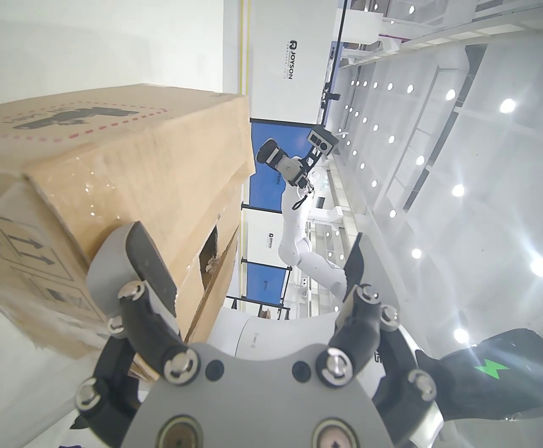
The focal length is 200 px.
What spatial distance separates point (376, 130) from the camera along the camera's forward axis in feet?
19.134

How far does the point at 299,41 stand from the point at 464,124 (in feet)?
11.794

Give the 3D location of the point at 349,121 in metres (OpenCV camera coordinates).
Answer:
(3.019, -3.552, 6.662)

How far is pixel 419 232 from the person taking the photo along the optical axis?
4.442m

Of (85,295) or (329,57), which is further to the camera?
(329,57)

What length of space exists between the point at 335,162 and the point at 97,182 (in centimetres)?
782.4

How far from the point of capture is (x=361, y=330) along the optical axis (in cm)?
6.7

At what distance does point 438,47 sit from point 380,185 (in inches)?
124.84

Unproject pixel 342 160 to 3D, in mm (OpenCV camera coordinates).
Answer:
(2874, -2351, 7001)

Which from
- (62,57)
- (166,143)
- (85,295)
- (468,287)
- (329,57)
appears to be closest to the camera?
(85,295)

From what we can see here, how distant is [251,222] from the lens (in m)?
3.824

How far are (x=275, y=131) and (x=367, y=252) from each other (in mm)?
3054

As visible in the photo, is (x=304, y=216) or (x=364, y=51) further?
(x=364, y=51)

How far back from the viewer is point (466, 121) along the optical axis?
340.1 cm

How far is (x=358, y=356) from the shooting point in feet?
0.203

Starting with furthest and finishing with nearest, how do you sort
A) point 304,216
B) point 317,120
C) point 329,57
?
1. point 317,120
2. point 329,57
3. point 304,216

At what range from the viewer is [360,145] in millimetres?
6512

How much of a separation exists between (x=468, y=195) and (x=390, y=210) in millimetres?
1878

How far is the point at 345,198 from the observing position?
6757mm

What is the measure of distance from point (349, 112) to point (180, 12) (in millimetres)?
7753

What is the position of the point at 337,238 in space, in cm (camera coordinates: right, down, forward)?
(244.5, 32.9, 639.1)

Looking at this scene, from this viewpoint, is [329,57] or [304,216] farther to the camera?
[329,57]

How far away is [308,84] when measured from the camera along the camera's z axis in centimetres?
238.9
